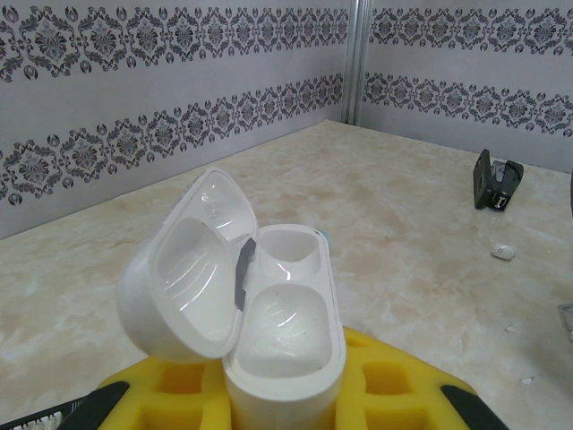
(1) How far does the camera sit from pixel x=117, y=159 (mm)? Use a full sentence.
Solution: From where the picture was taken, pixel x=117, y=159 is about 490 millimeters away.
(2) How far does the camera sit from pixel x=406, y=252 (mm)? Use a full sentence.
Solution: From where the picture was taken, pixel x=406, y=252 is about 394 millimeters away.
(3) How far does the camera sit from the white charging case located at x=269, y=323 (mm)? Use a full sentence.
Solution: From where the picture was taken, the white charging case located at x=269, y=323 is about 69 millimeters away.
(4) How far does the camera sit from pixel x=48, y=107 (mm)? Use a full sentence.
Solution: From where the picture was taken, pixel x=48, y=107 is about 407 millimeters away.
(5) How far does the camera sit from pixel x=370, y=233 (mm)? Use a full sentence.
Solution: From where the picture was taken, pixel x=370, y=233 is about 428 millimeters away.
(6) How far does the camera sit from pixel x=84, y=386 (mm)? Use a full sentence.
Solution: From where the picture was taken, pixel x=84, y=386 is about 253 millimeters away.
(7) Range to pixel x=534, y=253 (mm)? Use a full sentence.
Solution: Pixel x=534, y=253 is at a depth of 391 millimeters.
